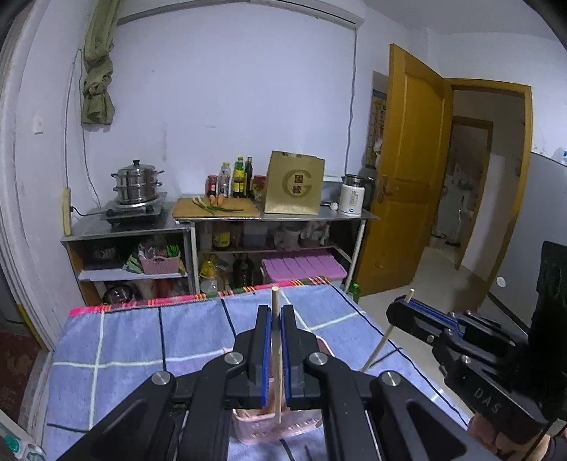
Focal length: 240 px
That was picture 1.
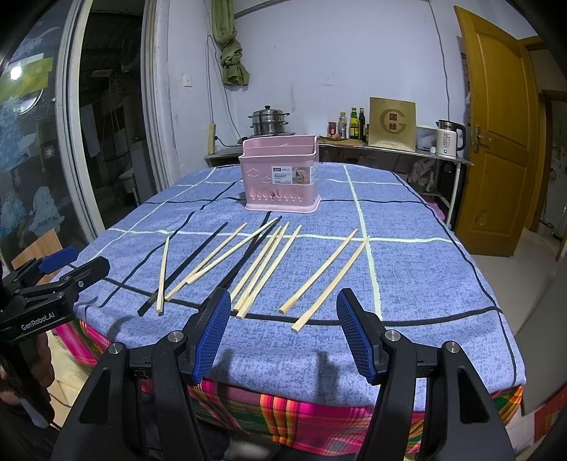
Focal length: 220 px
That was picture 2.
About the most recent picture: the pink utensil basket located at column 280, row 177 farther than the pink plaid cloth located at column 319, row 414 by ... 1 ft.
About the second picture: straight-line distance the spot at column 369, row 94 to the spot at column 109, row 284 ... 6 ft.
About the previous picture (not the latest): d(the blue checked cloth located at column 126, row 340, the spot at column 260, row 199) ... 4 ft.
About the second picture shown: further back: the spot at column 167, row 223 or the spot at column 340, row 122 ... The spot at column 340, row 122.
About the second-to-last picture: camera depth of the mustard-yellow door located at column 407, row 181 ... 5 ft.
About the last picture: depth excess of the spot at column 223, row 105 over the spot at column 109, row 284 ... 4 ft.
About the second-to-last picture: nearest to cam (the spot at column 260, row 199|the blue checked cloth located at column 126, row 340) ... The blue checked cloth located at column 126, row 340.
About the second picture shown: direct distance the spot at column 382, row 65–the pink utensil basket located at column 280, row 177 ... 5 ft.
